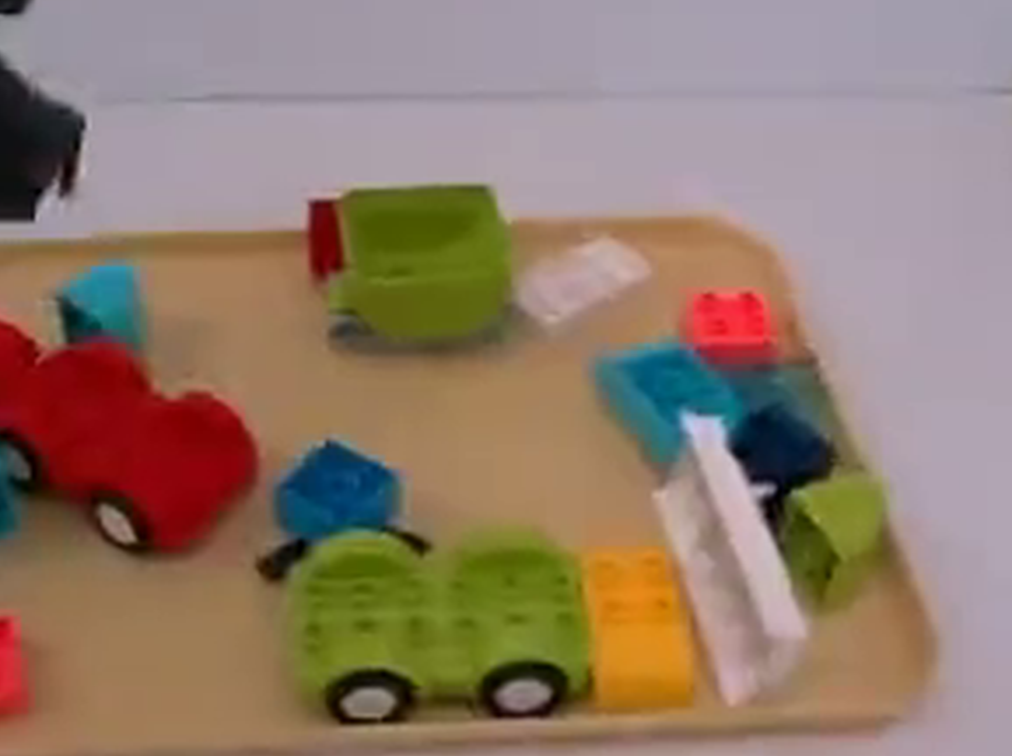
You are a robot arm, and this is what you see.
[request] Along the viewing direction, how far away is the orange block? (Unit: cm) Tell me briefly.
[reply] About 44.2 centimeters.
[request] How long is the orange block in reality? (Unit: cm) Tell me briefly.
[reply] Around 5.7 centimeters, longest side.
[request] I need the width of the orange block. (Unit: cm) Tell me briefly.
[reply] Somewhere near 3.4 centimeters.
